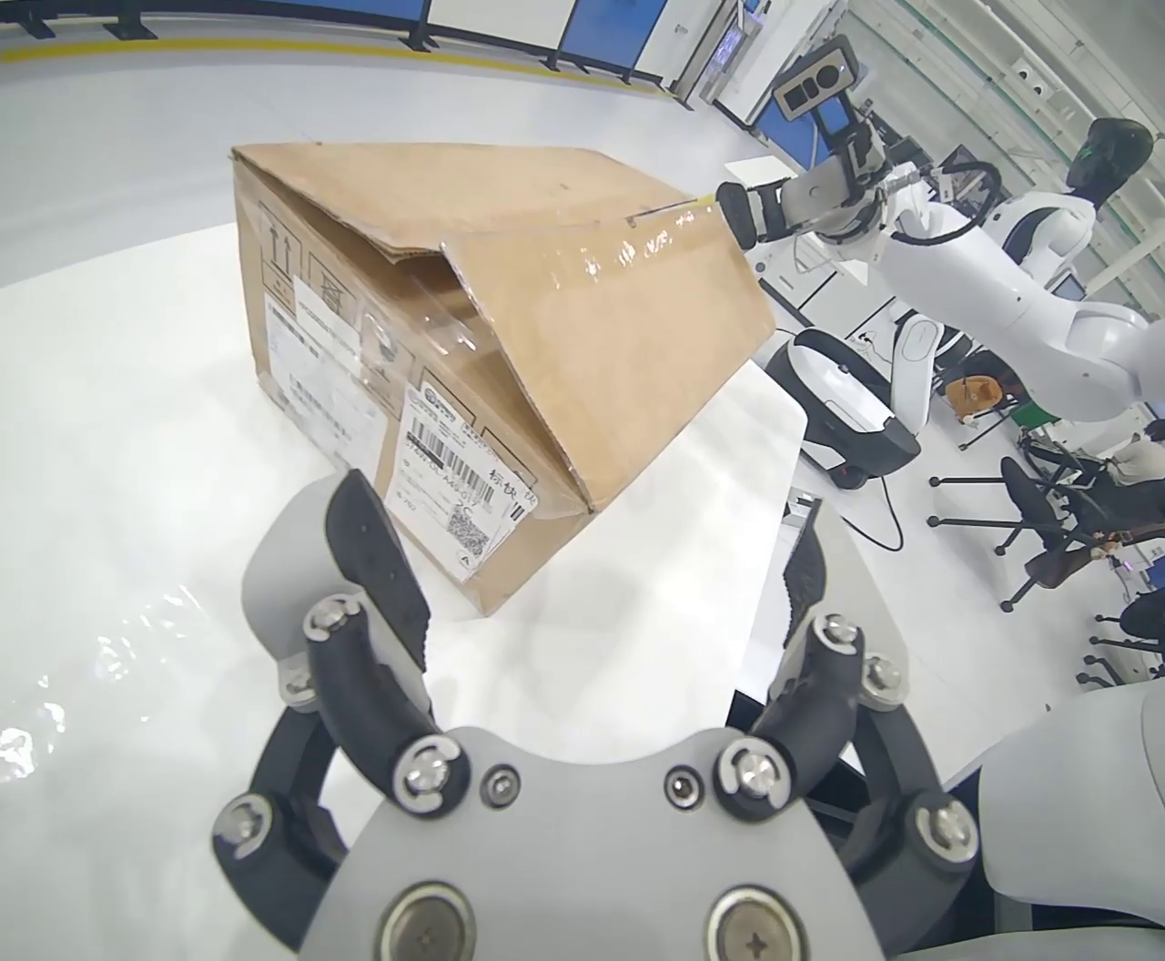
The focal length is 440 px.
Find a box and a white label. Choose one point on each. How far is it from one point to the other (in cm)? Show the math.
Box: at (495, 331), depth ≈ 16.6 cm
White label: at (455, 495), depth ≈ 22.7 cm
Gap in the image plane ≈ 7.4 cm
Depth gap = 22.7 - 16.6 = 6.1 cm
Total distance = √(gap in the image plane² + depth gap²) = √(7.4² + 6.1²) = 9.6 cm
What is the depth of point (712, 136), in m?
4.437
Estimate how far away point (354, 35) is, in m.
2.056
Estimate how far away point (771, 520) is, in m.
0.516
